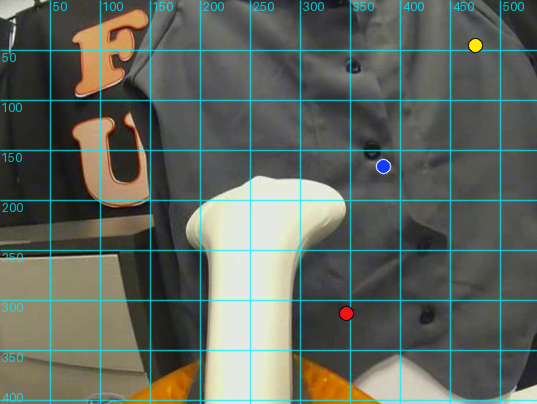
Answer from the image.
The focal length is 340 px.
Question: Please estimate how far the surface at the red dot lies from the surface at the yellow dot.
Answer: Roughly 0.375 meters

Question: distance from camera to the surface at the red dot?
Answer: Roughly 0.300 meters

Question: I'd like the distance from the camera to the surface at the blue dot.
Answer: Roughly 0.305 meters

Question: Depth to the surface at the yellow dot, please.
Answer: Roughly 0.306 meters

